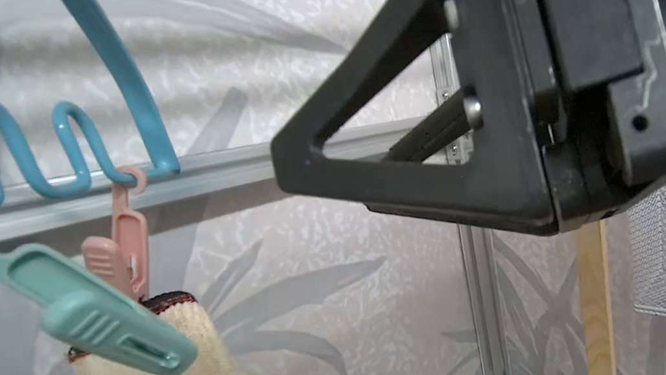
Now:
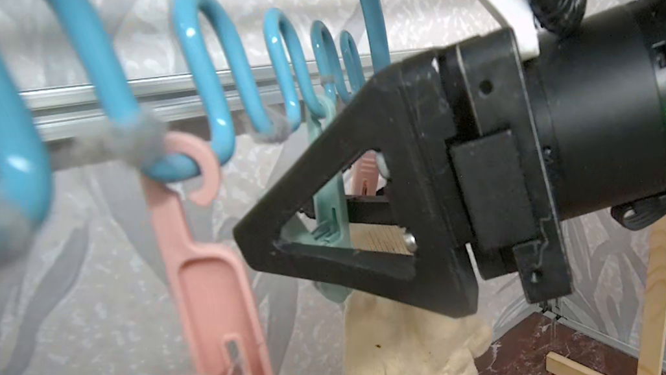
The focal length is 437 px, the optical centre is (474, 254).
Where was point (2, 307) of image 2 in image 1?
out of view
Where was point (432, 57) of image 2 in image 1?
moved
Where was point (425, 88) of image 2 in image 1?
moved
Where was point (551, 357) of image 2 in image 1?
out of view
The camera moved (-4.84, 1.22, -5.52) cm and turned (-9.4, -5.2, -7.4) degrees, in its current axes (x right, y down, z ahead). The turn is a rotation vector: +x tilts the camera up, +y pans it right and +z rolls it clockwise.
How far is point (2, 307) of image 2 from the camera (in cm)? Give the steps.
In image 1: out of view, so can't triangulate
Estimated depth ~ 31.2 cm
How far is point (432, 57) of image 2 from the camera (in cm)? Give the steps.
In image 1: it moved, so can't triangulate
Estimated depth ~ 10.1 cm
